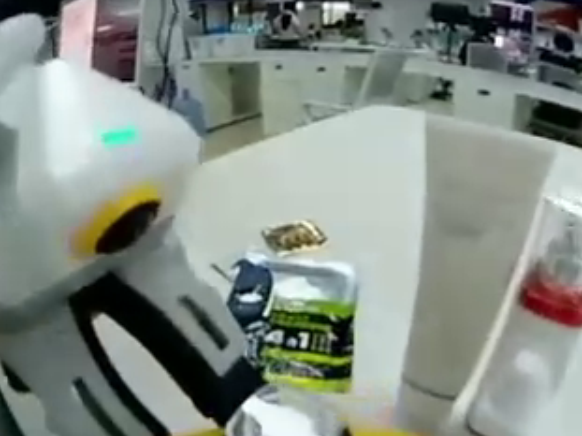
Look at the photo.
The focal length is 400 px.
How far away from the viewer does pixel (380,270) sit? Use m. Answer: Pixel (380,270) sits about 0.381 m away.
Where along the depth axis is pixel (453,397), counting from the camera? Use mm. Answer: About 203 mm.
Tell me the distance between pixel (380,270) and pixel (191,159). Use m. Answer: About 0.309 m.
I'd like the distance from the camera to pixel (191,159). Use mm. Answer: The depth is 103 mm.
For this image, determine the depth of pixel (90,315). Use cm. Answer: 12.9 cm from the camera.
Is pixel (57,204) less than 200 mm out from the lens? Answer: yep
